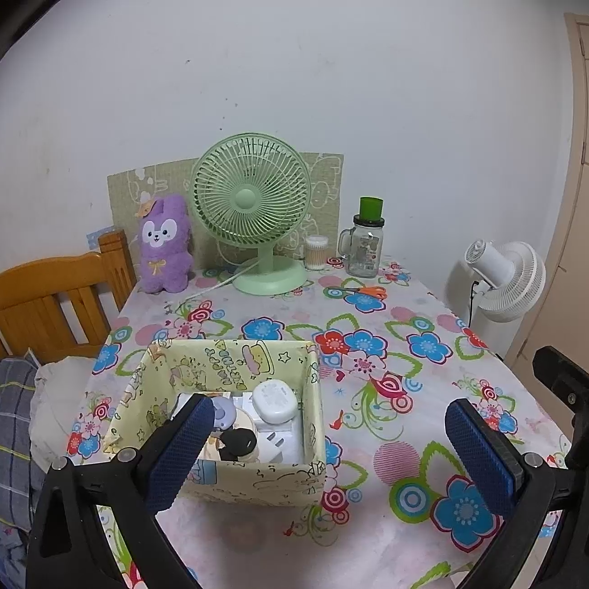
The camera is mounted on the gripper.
Query: Would pushing the purple plush toy toward the white standing fan at (509,278) send it rightward in this image?
Result: yes
Query: Which side of the purple plush toy, left or right as the camera sees it, would you poke so that it slides closer to the white standing fan at (509,278)?
Result: left
Query: If the rule is 'grab the green fan at (253,212) unless it is closer to the camera than the white standing fan at (509,278)', should the green fan at (253,212) be grabbed?
Result: no
